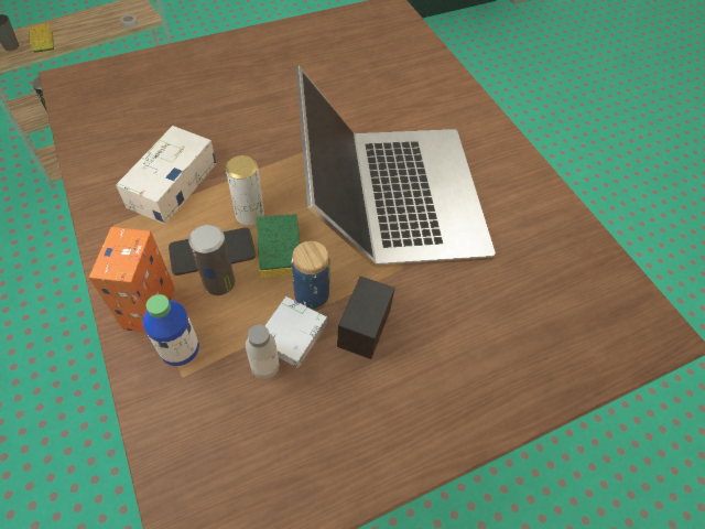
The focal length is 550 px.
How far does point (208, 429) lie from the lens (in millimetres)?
808

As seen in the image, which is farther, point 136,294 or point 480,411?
point 480,411

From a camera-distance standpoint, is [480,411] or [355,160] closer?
[480,411]

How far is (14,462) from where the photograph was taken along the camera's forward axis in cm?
154.7

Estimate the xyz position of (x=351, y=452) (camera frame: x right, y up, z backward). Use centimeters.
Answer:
(-0.1, -27.2, -79.9)

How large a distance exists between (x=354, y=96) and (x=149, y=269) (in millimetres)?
643

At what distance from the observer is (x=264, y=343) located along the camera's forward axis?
0.773 m

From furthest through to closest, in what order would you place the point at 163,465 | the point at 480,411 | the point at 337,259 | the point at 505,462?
the point at 505,462 → the point at 337,259 → the point at 480,411 → the point at 163,465

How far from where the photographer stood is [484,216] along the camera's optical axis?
3.419ft

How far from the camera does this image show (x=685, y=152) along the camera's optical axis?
7.778ft

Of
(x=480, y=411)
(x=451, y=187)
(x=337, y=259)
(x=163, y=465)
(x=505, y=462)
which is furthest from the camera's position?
(x=505, y=462)

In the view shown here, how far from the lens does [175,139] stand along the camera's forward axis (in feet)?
3.420

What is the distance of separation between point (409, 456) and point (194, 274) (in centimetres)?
46.7

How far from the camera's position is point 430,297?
3.121 ft

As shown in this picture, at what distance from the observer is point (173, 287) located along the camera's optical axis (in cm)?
93.1

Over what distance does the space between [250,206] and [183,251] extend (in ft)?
0.467

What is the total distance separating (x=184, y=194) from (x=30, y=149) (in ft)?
4.170

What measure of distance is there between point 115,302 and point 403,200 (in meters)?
0.540

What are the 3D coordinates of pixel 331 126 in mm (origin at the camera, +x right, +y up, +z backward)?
(-40, 258, -1028)

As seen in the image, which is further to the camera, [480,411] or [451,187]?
[451,187]

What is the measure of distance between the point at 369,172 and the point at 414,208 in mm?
123

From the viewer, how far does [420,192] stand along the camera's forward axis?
3.498 ft

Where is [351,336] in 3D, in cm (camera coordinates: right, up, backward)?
(-0.1, -11.0, -84.1)
